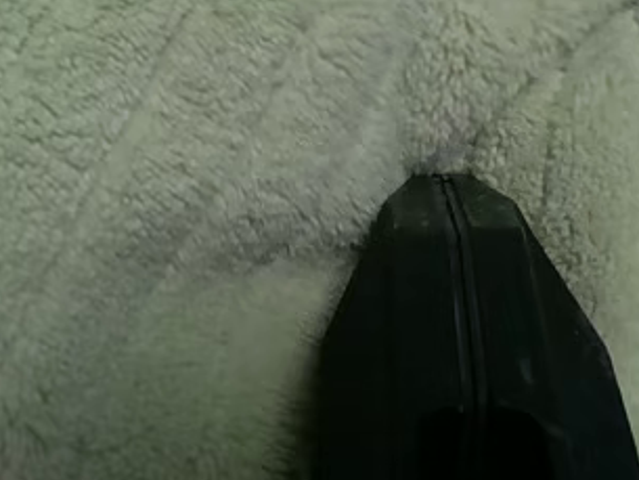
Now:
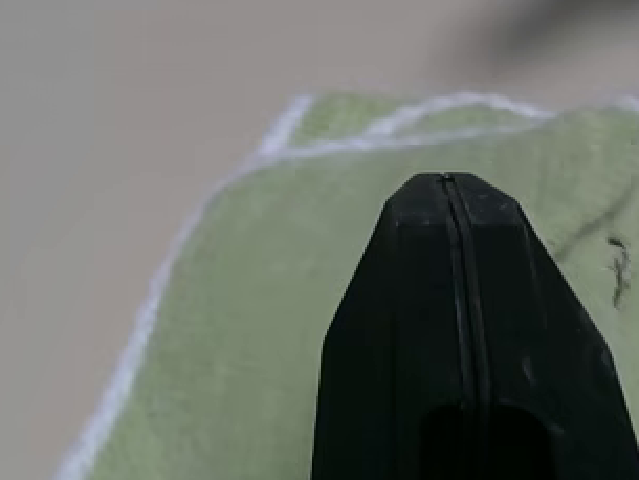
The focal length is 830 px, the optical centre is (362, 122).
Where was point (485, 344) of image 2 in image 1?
on the gripper
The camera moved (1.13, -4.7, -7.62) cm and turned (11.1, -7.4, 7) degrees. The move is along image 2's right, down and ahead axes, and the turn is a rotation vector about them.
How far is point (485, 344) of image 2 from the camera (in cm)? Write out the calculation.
In image 1: it moves with the camera, so can't triangulate
Depth by eye ≈ 8.0 cm
